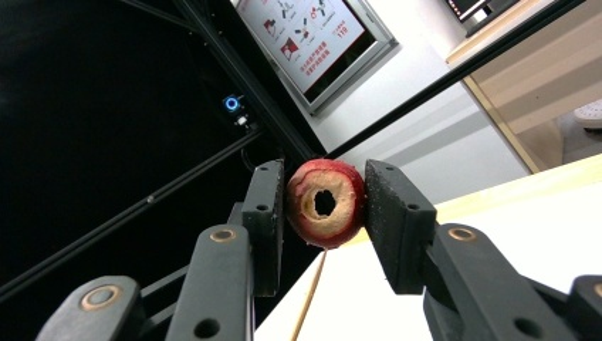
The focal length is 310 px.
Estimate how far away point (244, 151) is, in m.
1.62
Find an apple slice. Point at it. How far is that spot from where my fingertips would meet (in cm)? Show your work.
Where the fingertips would meet: at (324, 188), depth ≈ 11.2 cm
Apple slice: at (324, 188), depth ≈ 10.8 cm
Ahead = object depth − fingertip depth = 10.8 − 11.2 = -0.4 cm
Right of the fingertips ≈ 0.0 cm
Down from the fingertips ≈ 0.0 cm
Straight-line distance = √(ahead² + right² + down²) = √((-0.4)² + 0.0² + 0.0²) = 0.4 cm
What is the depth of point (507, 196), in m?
0.38
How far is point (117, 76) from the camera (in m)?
1.37
